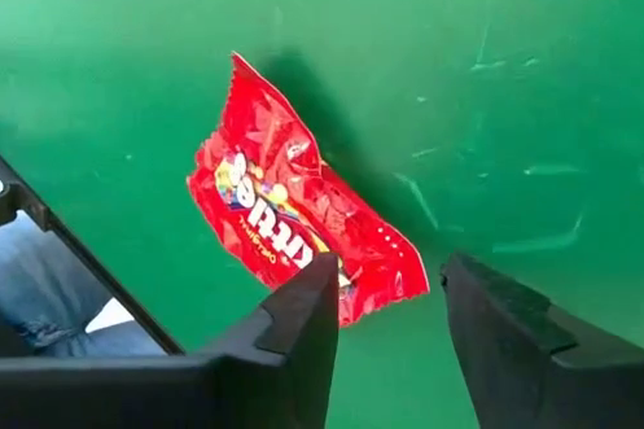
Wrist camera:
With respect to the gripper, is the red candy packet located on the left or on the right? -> From what I can see, left.
